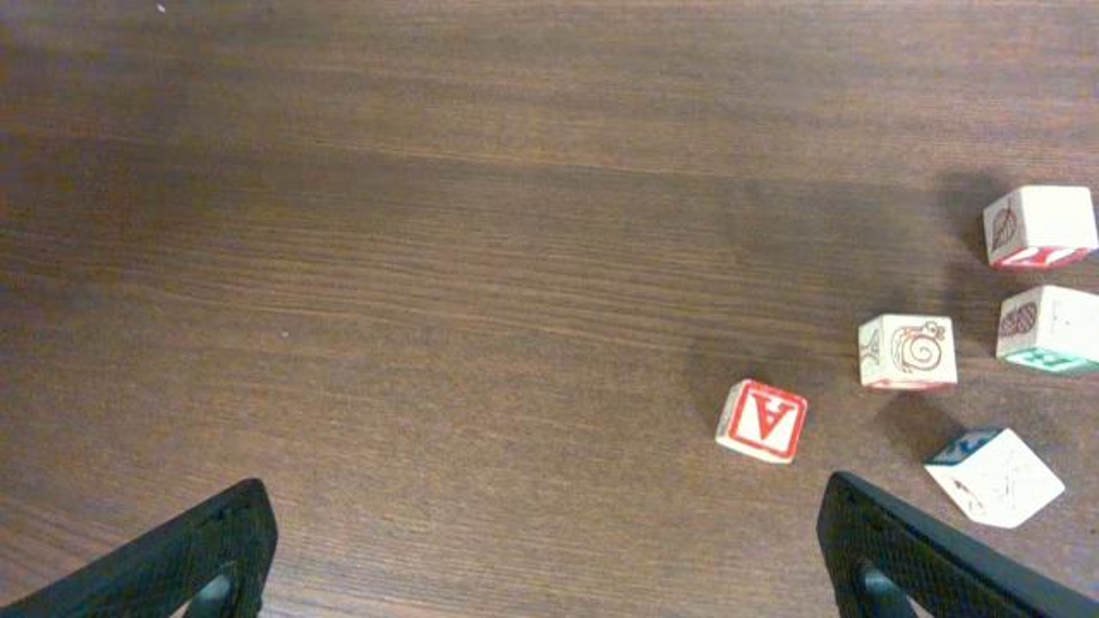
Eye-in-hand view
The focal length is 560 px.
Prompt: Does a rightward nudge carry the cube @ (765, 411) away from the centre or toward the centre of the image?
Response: Away from the centre

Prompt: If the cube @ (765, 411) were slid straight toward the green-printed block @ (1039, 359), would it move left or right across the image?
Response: Right

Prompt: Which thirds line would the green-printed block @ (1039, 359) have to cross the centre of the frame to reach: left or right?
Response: Left

